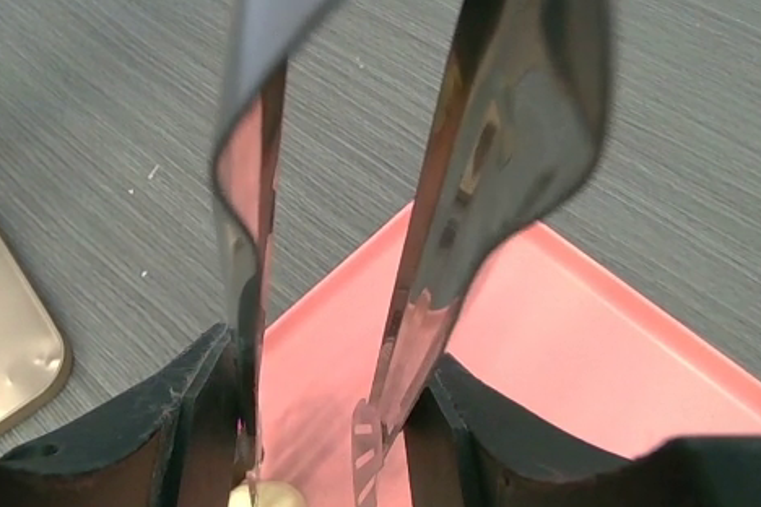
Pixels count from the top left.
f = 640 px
how far r the fingers from the pink tray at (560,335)
Use a full sentence.

The pink tray sits 7.6 in from the gripper's fingertips.

